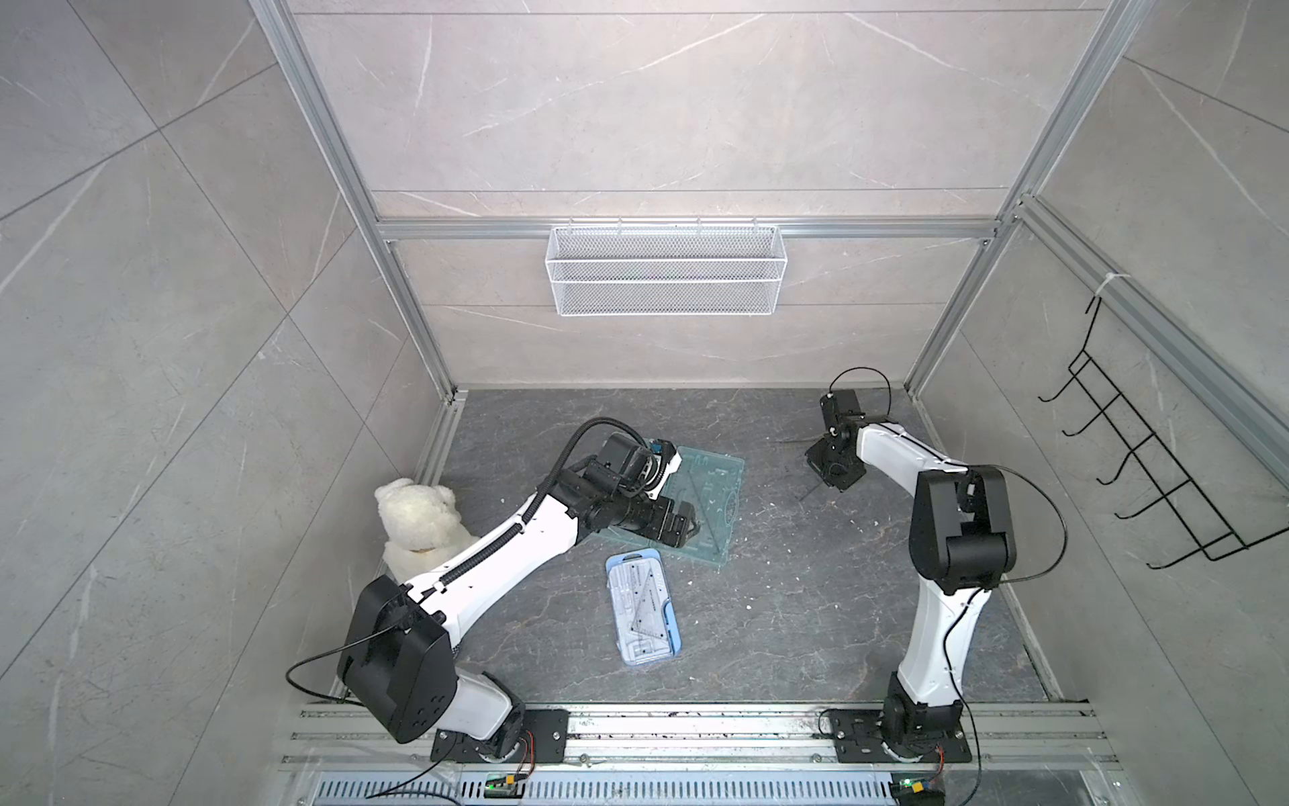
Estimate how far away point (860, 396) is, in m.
1.22
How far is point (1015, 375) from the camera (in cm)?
93.6
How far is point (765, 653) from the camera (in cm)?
83.5
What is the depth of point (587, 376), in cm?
125.5
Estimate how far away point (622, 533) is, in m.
0.98
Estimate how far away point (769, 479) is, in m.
1.06
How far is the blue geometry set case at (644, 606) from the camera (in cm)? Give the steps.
Endpoints: (636, 549), (652, 663)
Physical size: about 20.0 cm
Size in pixels = sqrt((652 - 636)^2 + (663 - 549)^2) = 115 px
Focal length: about 490 px
Depth = focal length * physical size / size in pixels = 490 * 20.0 / 115 = 85.2 cm
